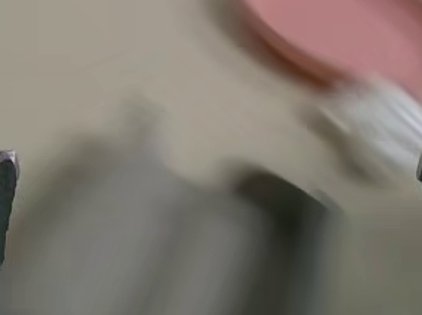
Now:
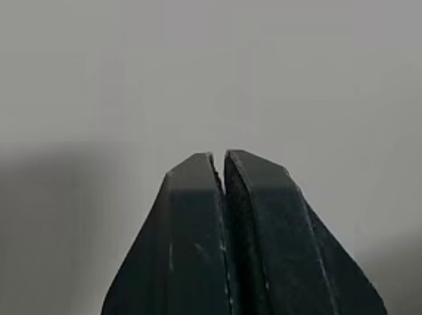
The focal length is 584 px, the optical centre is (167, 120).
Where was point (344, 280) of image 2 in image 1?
on the gripper
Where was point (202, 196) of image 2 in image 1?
on the gripper
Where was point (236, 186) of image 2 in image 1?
on the gripper
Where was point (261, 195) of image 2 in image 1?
on the gripper
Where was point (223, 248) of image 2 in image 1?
on the gripper
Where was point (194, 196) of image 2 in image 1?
on the gripper
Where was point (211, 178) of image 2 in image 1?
on the gripper
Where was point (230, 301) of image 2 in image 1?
on the gripper
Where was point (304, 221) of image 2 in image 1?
on the gripper
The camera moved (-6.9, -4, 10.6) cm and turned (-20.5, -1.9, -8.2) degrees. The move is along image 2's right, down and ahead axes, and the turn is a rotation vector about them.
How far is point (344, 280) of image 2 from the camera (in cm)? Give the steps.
Match in image 1: it moves with the camera, so can't triangulate
Estimated depth ≈ 6.7 cm
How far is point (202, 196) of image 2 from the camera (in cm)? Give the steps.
Match in image 1: it moves with the camera, so can't triangulate
Estimated depth ≈ 7.7 cm
